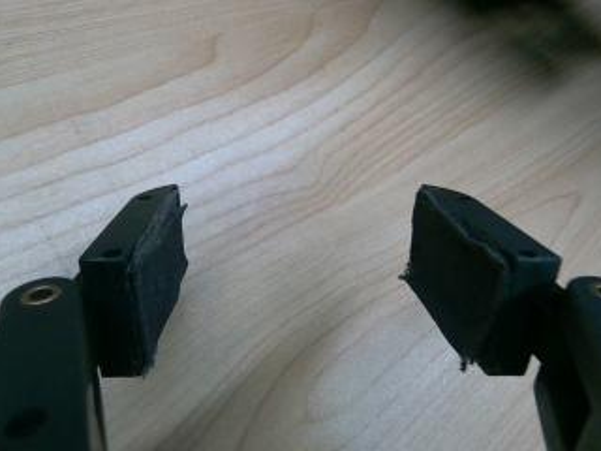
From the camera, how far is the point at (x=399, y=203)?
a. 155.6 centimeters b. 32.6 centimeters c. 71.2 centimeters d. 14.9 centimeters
d
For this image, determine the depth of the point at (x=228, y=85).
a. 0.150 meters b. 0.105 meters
a
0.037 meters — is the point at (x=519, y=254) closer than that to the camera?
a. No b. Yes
a
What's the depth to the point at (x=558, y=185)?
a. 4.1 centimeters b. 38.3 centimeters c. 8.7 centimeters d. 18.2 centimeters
d
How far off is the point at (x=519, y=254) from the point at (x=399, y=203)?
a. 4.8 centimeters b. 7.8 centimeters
b
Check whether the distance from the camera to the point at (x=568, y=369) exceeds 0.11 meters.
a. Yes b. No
b
